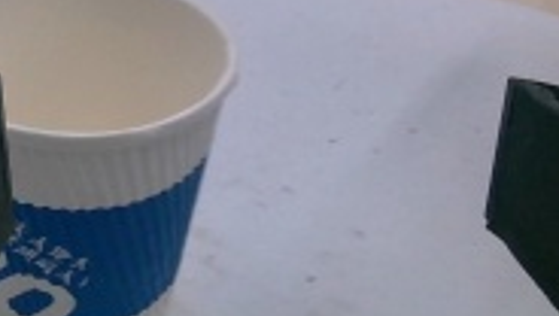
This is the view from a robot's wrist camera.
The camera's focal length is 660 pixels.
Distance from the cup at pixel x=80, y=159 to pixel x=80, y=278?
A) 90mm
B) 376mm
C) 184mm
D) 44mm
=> D) 44mm
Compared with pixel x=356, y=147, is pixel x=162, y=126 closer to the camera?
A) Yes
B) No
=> A) Yes
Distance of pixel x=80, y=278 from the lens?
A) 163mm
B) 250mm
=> A) 163mm
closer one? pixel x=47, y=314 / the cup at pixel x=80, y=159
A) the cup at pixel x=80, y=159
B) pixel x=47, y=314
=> A) the cup at pixel x=80, y=159
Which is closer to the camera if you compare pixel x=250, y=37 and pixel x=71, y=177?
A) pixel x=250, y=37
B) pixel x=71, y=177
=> B) pixel x=71, y=177
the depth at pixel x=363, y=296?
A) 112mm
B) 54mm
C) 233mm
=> C) 233mm
